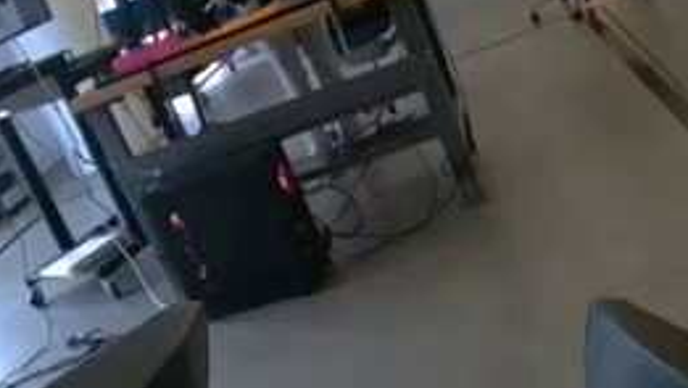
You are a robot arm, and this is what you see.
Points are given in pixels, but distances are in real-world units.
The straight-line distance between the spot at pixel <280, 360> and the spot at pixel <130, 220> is 1.13m.
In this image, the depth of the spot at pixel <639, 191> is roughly 2.47m.
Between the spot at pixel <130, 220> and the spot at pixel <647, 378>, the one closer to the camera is the spot at pixel <647, 378>.
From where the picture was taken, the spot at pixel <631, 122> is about 2.98m away.
